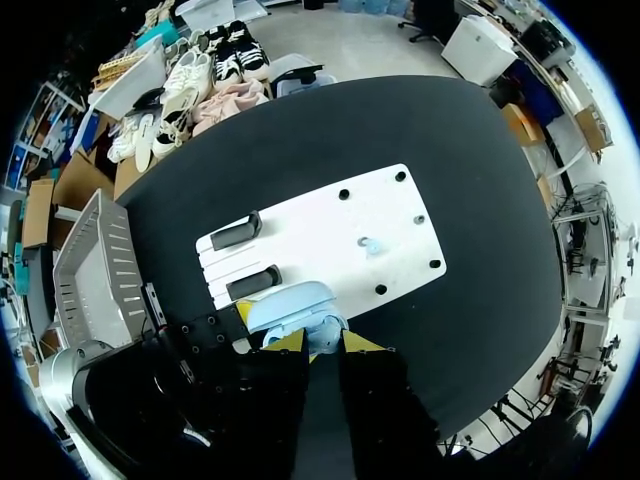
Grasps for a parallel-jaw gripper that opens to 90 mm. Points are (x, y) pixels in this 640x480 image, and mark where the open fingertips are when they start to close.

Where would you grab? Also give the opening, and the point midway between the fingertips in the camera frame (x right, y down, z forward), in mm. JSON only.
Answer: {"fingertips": [[364, 255], [368, 229]], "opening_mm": 31, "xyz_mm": [49, -10, 243]}

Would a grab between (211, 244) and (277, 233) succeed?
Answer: Yes

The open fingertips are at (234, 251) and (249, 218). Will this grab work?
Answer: No

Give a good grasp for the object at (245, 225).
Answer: [[236, 218], [247, 251]]

